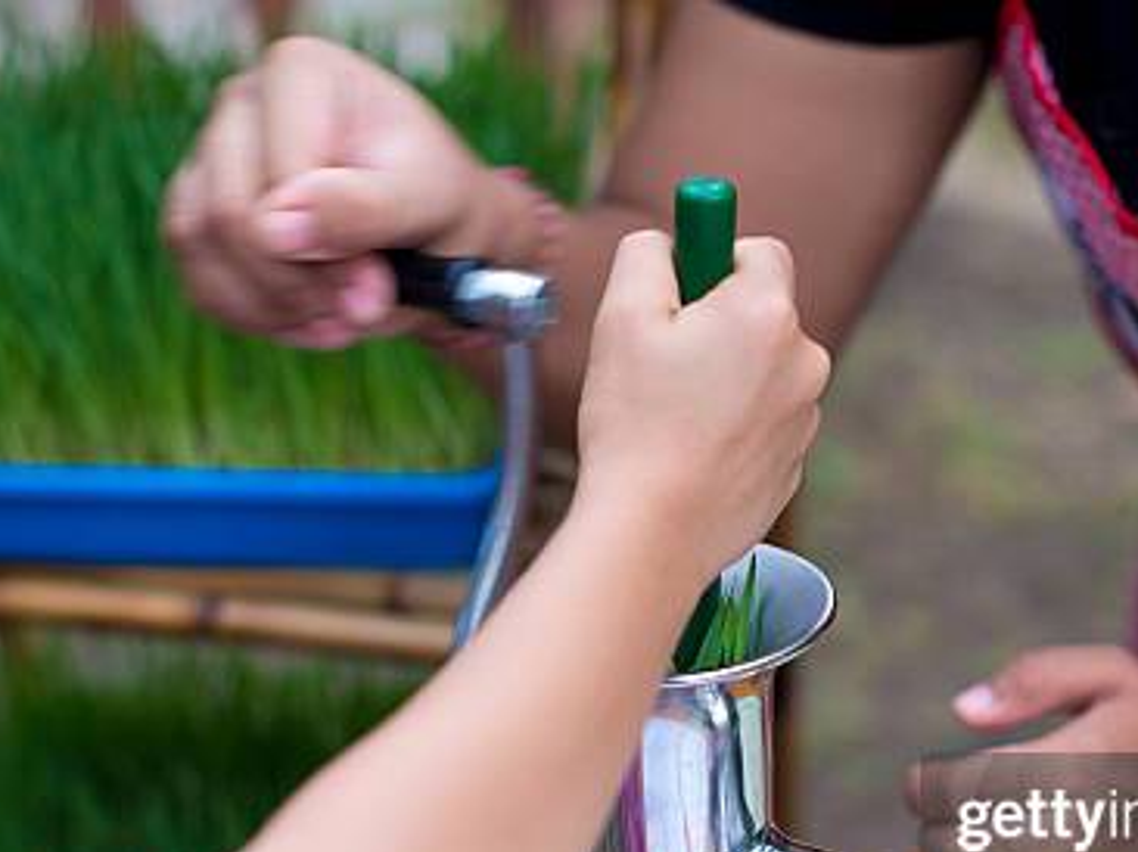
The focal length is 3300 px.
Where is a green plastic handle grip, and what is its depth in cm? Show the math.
Pixel: (704, 234)
Edge pixels: (691, 303), (710, 178)
Apparent span = √((710 − 691)² + (303 − 178)²) = 126 px
Physical span ≈ 4.2 cm
Depth = focal length × physical span ÷ apparent span = 3300 × 4.2 ÷ 126 = 110.0 cm
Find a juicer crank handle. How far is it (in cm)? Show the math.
Pixel: (474, 293)
Edge pixels: (380, 256), (551, 315)
Apparent span = √((551 − 380)² + (315 − 256)²) = 181 px
Physical span ≈ 6.5 cm
Depth = focal length × physical span ÷ apparent span = 3300 × 6.5 ÷ 181 = 118.5 cm
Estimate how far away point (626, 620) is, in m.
1.039
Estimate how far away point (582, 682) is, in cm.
102.6
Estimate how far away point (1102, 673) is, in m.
1.534
